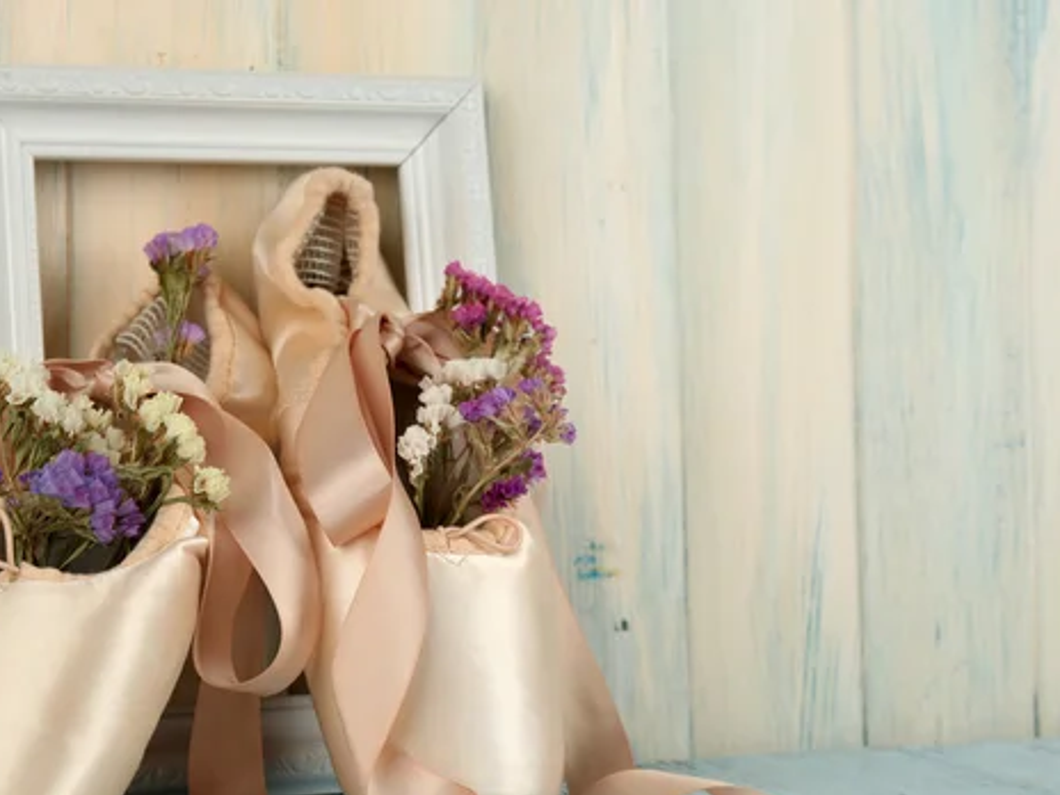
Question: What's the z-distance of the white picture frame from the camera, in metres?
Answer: about 0.803 m

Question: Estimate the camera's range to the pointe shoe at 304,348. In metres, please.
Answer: about 0.772 m

